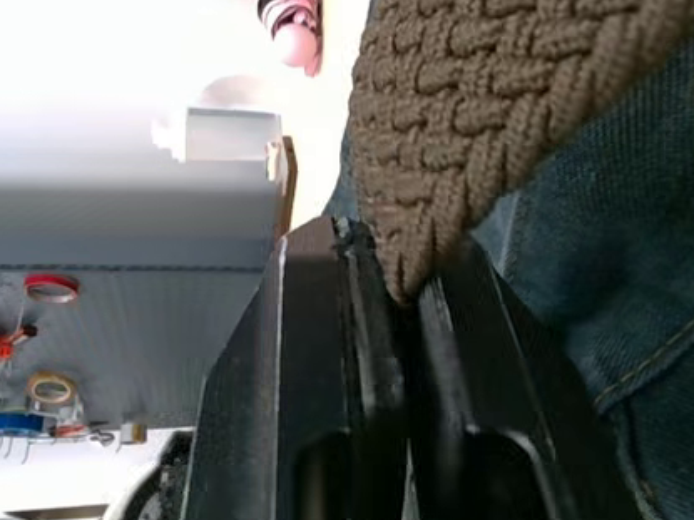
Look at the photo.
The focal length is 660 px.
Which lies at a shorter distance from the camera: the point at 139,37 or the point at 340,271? The point at 340,271 is closest.
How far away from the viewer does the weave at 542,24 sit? Estimated at 2.5 inches.
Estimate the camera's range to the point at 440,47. The depth is 2.8 inches.
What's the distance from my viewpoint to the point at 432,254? It's roughly 2.8 inches from the lens.
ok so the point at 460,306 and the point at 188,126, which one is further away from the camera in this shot The farther one is the point at 188,126.
